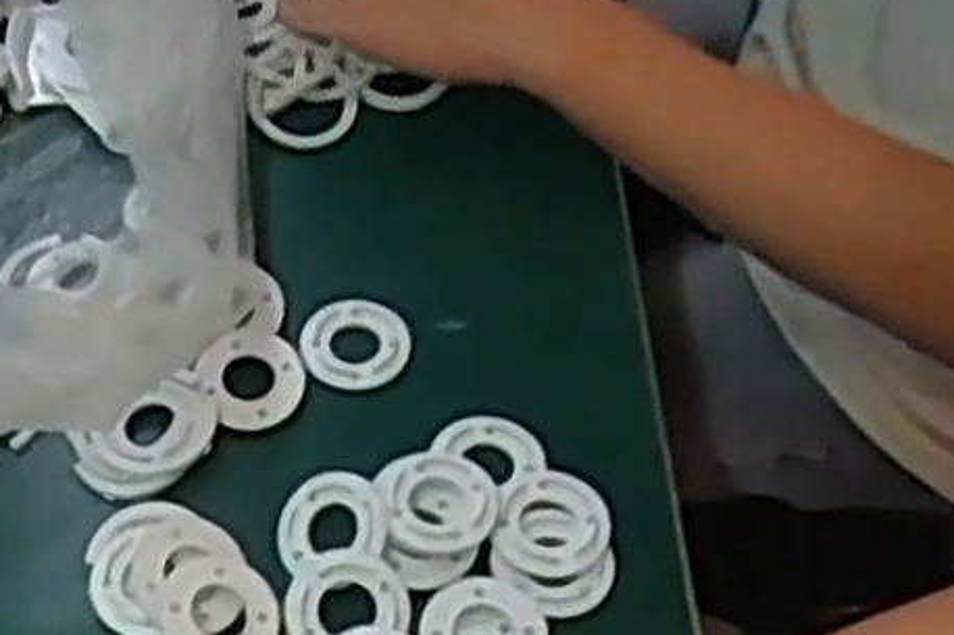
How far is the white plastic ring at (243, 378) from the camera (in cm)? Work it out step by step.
Opposite edges: (228, 333), (279, 426)
True size ≈ 4.3 cm
Size in the image = √((279 - 228)² + (426 - 333)²) = 106 px
Focal length ≈ 1520 px
Distance = focal length × true size / size in the image = 1520 × 4.3 / 106 = 61.7 cm
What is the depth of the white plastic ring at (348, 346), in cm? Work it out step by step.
Opposite edges: (297, 346), (413, 346)
True size ≈ 4.9 cm
Size in the image = 413 - 297 = 116 px
Distance = focal length × true size / size in the image = 1520 × 4.9 / 116 = 64.2 cm
